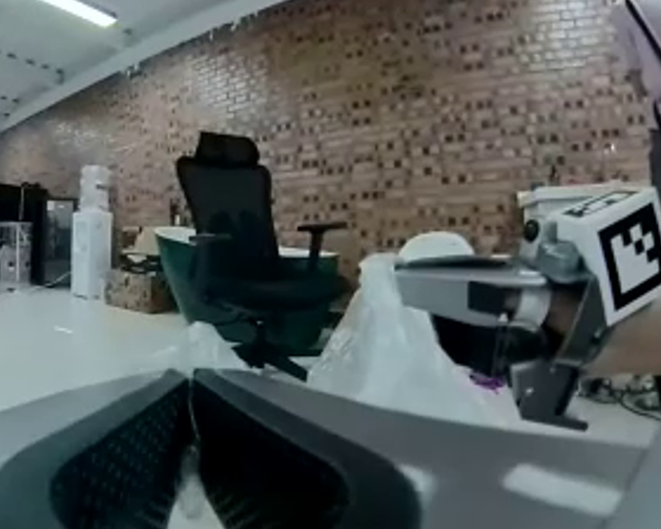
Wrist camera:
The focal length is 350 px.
Do you think the spot at 317,69 or the spot at 298,374 is closer to the camera?
[1] the spot at 298,374 [2] the spot at 317,69
[1]
Which is at a greater distance from the camera, the spot at 109,279 or the spot at 55,334?
[1] the spot at 109,279 [2] the spot at 55,334
[1]
What distance is the spot at 10,279 from the camera at?
[1] 8.4 m [2] 5.0 m [3] 1.8 m [4] 3.0 m
[4]
The spot at 475,107 — depth?
[1] 7.7 m [2] 4.0 m [3] 2.1 m
[3]
What depth would a depth sensor at the camera report for the spot at 473,206?
[1] 2.2 m [2] 4.5 m
[1]
How far is the spot at 109,279 located from the spot at 298,374?
[1] 0.7 m [2] 2.1 m [3] 0.4 m [4] 1.2 m
[2]
What distance is there between the spot at 10,279 and the spot at 473,206?
[1] 8.2 m [2] 4.5 m
[2]
Now find how far the spot at 475,107 is from the spot at 55,334.
[1] 1.6 m [2] 2.9 m [3] 5.3 m
[2]
